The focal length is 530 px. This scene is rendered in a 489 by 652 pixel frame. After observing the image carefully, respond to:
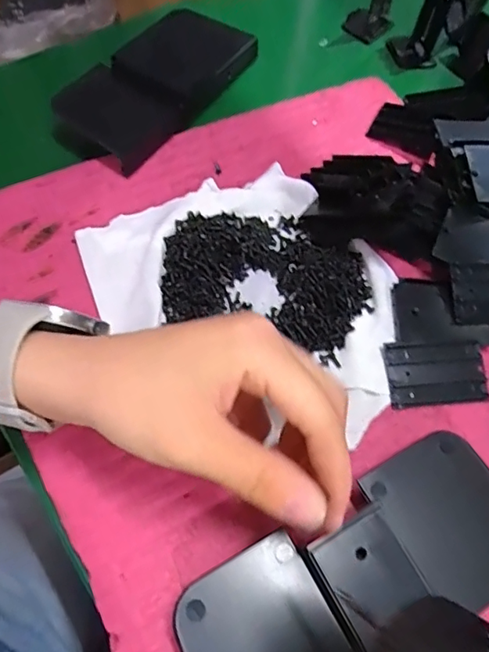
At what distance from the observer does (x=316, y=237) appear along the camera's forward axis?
0.32 m

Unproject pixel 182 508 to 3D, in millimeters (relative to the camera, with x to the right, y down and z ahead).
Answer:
(-29, 87, 256)

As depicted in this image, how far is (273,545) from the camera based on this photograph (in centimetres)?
23.3

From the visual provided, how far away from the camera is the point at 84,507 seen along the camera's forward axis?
254 mm

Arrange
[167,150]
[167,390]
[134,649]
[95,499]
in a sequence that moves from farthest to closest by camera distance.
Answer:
[167,150]
[95,499]
[134,649]
[167,390]

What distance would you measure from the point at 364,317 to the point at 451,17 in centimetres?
32.5

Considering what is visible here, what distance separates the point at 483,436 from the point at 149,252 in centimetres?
21.0

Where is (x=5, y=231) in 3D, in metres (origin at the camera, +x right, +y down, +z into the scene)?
(-0.144, -0.057, 0.315)

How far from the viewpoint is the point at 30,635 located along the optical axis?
1.280ft

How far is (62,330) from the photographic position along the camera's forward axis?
9.03 inches

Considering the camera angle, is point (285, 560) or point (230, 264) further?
point (230, 264)

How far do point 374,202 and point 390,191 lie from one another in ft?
0.04

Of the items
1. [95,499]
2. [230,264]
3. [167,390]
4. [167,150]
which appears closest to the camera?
[167,390]

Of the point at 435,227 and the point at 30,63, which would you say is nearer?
the point at 435,227

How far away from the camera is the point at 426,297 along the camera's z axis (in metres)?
0.30

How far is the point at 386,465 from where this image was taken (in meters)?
0.25

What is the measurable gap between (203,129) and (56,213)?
117mm

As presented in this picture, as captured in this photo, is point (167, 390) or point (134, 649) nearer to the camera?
point (167, 390)

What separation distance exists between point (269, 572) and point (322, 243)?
0.593 feet

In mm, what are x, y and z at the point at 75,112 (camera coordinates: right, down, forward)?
(-121, -153, 373)

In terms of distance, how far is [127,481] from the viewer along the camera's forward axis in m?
0.26

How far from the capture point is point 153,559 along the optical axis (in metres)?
0.24

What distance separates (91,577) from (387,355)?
0.18m
